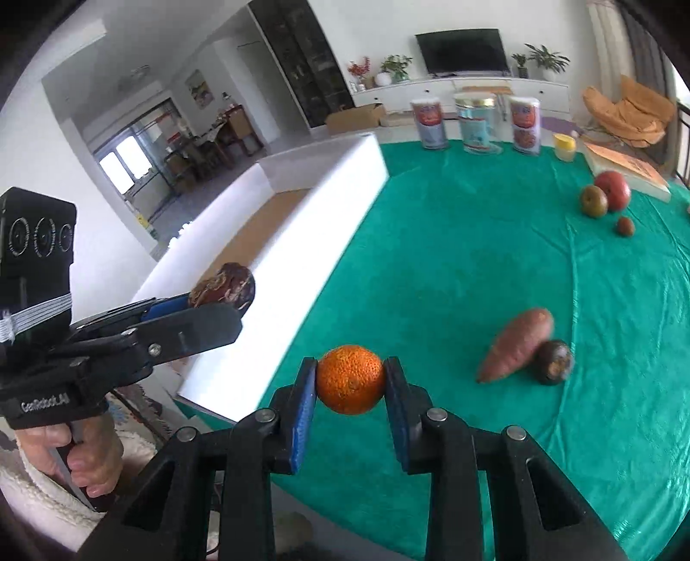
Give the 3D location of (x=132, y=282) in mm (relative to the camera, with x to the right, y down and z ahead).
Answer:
(-1665, -116, 1537)

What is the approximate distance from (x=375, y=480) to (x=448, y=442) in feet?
0.51

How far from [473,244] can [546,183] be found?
0.21m

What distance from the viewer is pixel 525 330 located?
178mm

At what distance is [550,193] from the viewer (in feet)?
0.99

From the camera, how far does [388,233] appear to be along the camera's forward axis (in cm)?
36.1

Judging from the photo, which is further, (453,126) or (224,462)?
(453,126)

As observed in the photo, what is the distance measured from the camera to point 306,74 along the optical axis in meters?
2.34

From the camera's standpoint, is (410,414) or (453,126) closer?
(410,414)

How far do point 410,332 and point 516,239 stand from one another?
0.18 m

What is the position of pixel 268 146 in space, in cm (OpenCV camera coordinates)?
(-130.3, -242.5, 362.8)

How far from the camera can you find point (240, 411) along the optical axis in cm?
25.5

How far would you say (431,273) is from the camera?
0.29 m

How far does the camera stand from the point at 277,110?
365.0 centimetres

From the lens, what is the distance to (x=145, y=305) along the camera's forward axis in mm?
131

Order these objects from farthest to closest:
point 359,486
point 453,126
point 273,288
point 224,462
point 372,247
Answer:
point 453,126, point 372,247, point 273,288, point 359,486, point 224,462

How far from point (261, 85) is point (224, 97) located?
64.2cm

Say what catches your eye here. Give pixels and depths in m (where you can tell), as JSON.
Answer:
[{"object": "small brown fruit", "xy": [625, 225]}, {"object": "red apple", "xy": [613, 190]}, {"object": "green-brown apple", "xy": [594, 201]}, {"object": "small yellow-lidded jar", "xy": [565, 146]}, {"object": "flat book", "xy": [625, 166]}, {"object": "long reddish sweet potato", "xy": [515, 343], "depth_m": 0.176}]
